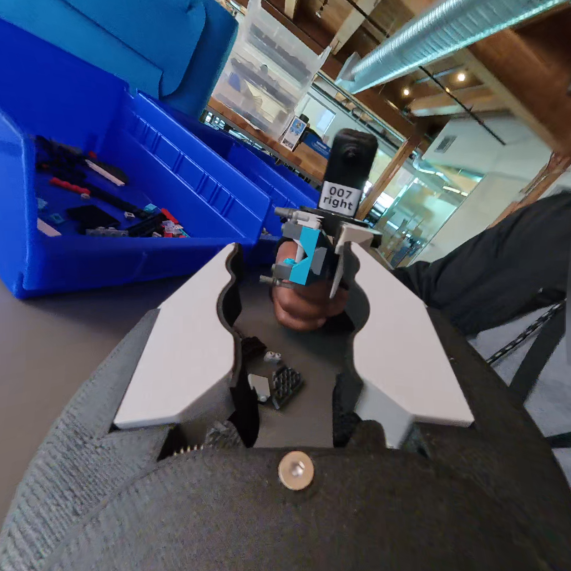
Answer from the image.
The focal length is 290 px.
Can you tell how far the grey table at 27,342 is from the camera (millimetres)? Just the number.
165
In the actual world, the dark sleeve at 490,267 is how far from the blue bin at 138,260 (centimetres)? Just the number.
41
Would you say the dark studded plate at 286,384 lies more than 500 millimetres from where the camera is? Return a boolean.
false
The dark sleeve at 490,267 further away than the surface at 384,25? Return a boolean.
false
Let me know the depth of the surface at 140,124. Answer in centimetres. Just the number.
38
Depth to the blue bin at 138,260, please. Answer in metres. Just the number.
0.20
